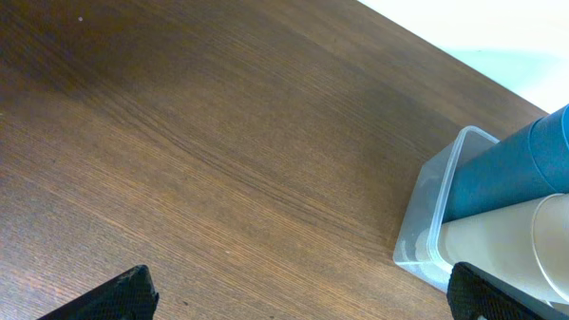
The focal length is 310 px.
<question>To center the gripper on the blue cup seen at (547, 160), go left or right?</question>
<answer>Right</answer>
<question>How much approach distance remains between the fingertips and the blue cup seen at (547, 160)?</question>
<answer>17.3 centimeters</answer>
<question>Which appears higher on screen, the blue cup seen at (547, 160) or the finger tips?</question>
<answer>The blue cup seen at (547, 160)</answer>
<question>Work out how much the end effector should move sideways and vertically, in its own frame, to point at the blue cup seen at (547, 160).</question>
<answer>Right: 21.3 centimeters, down: 3.7 centimeters</answer>
